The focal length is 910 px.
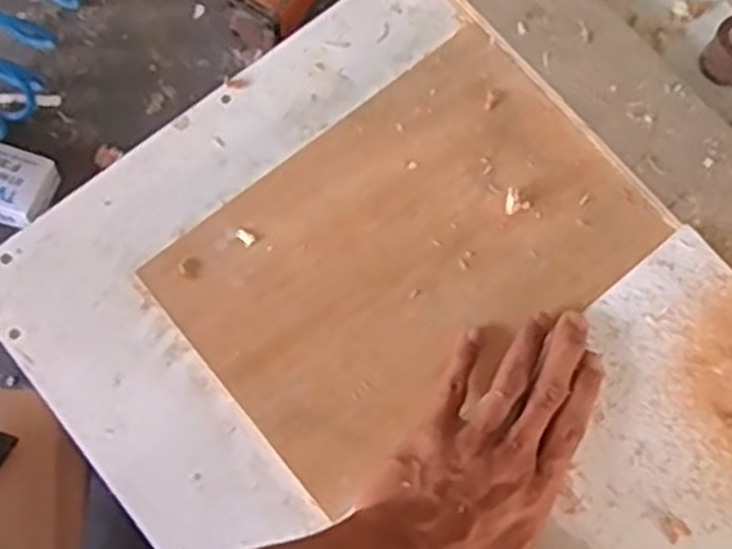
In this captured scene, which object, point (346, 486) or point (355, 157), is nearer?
point (346, 486)

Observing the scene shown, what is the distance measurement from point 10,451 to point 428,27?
389 millimetres

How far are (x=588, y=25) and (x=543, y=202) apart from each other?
4.95 inches

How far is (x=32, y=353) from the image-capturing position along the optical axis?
1.804 ft

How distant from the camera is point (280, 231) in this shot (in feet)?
1.845

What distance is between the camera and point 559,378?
507 millimetres

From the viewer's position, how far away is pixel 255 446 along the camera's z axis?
0.537m

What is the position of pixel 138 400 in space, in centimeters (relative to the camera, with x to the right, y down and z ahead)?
(-13.5, 7.5, 54.1)

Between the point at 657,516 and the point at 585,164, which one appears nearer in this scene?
the point at 657,516

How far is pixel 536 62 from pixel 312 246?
192 mm

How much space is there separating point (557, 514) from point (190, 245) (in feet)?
0.876

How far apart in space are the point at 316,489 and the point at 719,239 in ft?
0.948

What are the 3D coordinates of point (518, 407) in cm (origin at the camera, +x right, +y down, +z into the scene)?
(8.4, 7.4, 50.0)

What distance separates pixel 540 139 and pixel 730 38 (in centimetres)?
13.6

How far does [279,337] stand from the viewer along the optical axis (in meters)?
0.545

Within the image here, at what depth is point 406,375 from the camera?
54.1 cm

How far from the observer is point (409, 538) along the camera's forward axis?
1.482ft

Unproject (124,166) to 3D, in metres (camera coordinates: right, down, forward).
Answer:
(-0.155, -0.069, 0.584)

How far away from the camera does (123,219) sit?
571 mm

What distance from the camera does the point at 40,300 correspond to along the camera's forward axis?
1.826ft

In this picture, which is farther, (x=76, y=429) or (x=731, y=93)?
(x=731, y=93)
